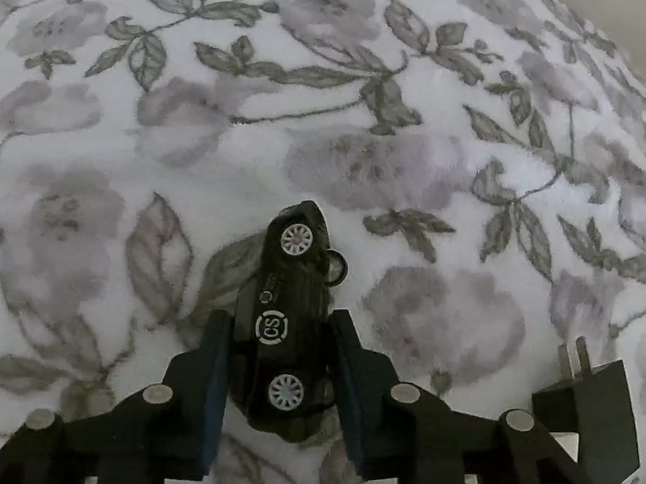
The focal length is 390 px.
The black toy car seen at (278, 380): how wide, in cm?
2.6 cm

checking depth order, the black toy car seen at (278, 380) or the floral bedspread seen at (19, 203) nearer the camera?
the black toy car

